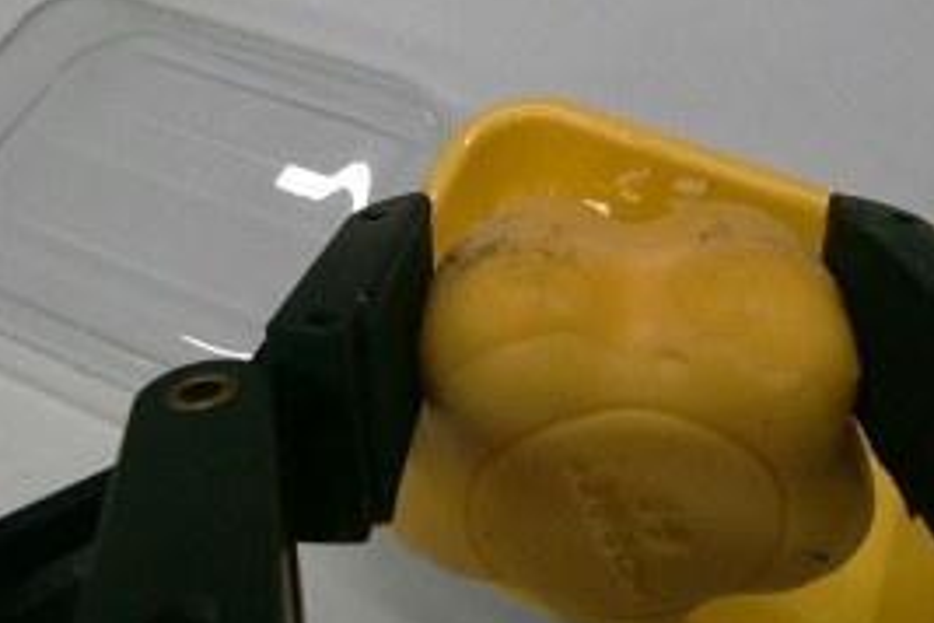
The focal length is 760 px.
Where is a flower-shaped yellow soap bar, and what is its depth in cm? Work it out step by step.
Pixel: (638, 484)
Edges: (429, 410), (856, 427)
Span in pixels = sqrt((856 - 429)^2 + (427 - 410)^2) = 427 px
True span: about 4.8 cm
Depth = focal length * true span / span in pixels = 760 * 4.8 / 427 = 8.5 cm
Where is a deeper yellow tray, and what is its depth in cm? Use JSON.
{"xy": [914, 593], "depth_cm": 14.1}
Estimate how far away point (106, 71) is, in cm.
22.4
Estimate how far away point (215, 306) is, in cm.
18.7
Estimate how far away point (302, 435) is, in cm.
7.2
